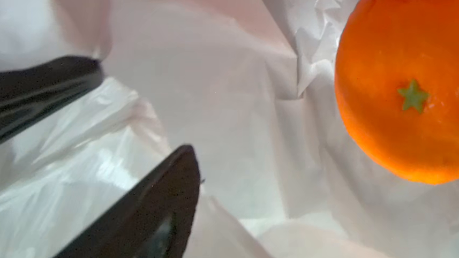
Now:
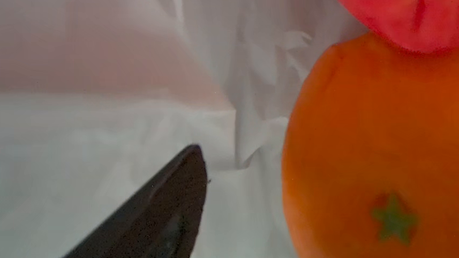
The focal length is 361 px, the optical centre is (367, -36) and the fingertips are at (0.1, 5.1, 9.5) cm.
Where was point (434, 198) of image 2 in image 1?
[439, 80]
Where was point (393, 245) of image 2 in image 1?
[412, 113]
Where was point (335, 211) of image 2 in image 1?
[373, 92]
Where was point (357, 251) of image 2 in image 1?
[388, 117]
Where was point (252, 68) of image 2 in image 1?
[302, 26]
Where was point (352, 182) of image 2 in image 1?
[384, 72]
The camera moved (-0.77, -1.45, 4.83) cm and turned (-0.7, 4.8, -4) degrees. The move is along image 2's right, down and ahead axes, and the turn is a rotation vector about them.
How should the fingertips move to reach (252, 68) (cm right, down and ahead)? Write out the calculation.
Same point in image 1: (302, 26)
Lens distortion: small
Without the rotation = (302, 26) rotated by (0.7, -4.8, 4) degrees = (266, 17)
Disparity in y = 17 − 68 = -51 px
Pixels from centre = 17 − (-36) = 53 px
Depth = (focal length × move down − pixels from centre × move ahead) / disparity = (361 × (-1.45) − 53 × 4.83) / (-51) = (-523.45 − 255.99) / (-51) = -779.44 / (-51) = 15.3 cm
Right of the camera ≈ -4.9 cm
Down from the camera ≈ 4.1 cm
From the fingertips = (right, down, depth) − fingertips = (-4.9, 4.1, 15.3) − (0.1, 5.1, 9.5) = (-5.0, -1.0, 5.8) cm
Is that point where the fingertips would close? no
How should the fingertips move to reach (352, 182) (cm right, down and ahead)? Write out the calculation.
Same point in image 1: (384, 72)
Lens distortion: small
Without the rotation = (384, 72) rotated by (0.7, -4.8, 4) degrees = (346, 67)
Disparity in y = 67 − 182 = -115 px
Pixels from centre = 67 − (-36) = 103 px
Depth = (focal length × move down − pixels from centre × move ahead) / disparity = (361 × (-1.45) − 103 × 4.83) / (-115) = (-523.45 − 497.49) / (-115) = -1020.94 / (-115) = 8.9 cm
Right of the camera ≈ -0.4 cm
Down from the camera ≈ 5.0 cm
From the fingertips = (right, down, depth) − fingertips = (-0.4, 5.0, 8.9) − (0.1, 5.1, 9.5) = (-0.5, -0.1, -0.6) cm
Is that point where the fingertips would close? yes
